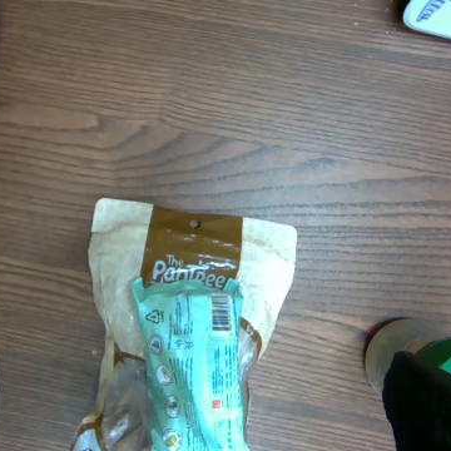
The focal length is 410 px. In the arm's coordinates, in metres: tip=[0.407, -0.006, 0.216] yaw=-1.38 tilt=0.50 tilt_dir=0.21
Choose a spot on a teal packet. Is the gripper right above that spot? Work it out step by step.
Teal packet: pixel (191, 311)
Where the gripper would land: (185, 287)
Gap right in the picture ~ 0.003 m
Gap up in the picture ~ -0.015 m
Picture right, in the arm's axes = (cos(yaw), sin(yaw)) = (cos(-1.38), sin(-1.38)) = (0.190, -0.982)
Picture up, in the arm's axes = (-sin(yaw), cos(yaw)) = (0.982, 0.190)
Move = gap right * picture right + gap up * picture up = 0.003 * (0.190, -0.982) + (-0.015) * (0.982, 0.190) = (-0.014, -0.006) m
Target = tip + move = (0.407, -0.006) + (-0.014, -0.006) = (0.393, -0.012) m
Length of the move = sqrt((-0.014)**2 + (-0.006)**2) = 0.015 m
Lined up (within 0.02 m)? 0.015 < 0.02, so yes
